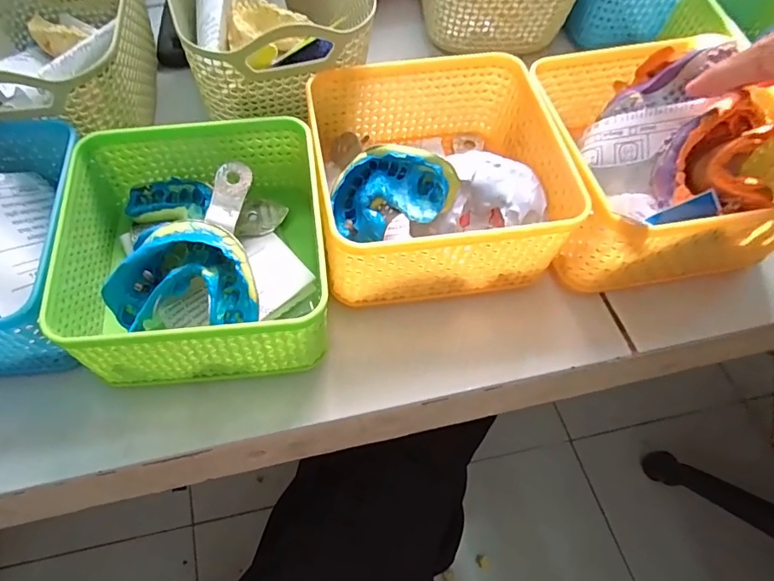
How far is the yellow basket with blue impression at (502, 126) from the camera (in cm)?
28.6
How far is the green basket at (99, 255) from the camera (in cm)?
26.7
